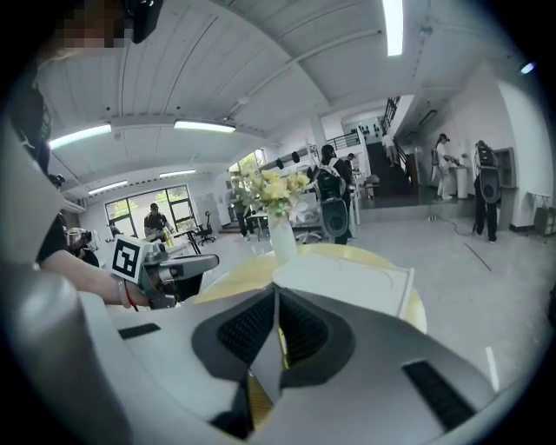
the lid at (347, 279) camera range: 0.22 metres.
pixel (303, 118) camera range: 2.72 metres.
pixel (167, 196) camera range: 3.92 metres.
